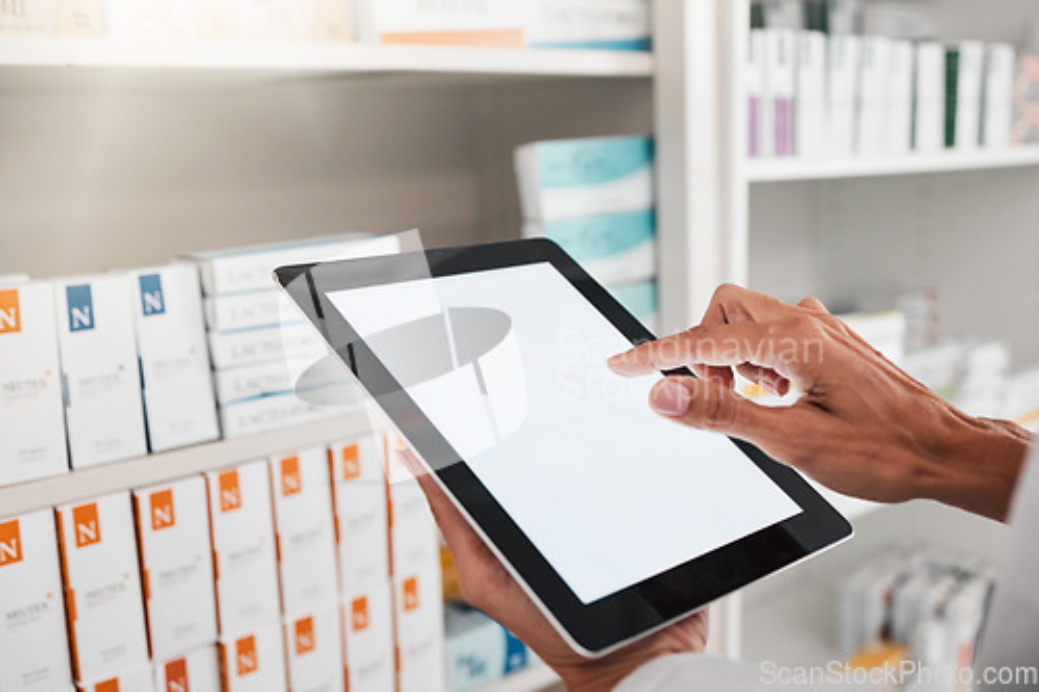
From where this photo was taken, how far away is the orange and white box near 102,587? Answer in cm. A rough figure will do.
77 cm.
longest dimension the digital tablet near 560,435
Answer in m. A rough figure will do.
0.24 m.
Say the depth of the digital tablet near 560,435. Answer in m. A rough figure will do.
0.64 m.
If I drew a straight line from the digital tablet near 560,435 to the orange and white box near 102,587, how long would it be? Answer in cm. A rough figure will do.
29 cm.
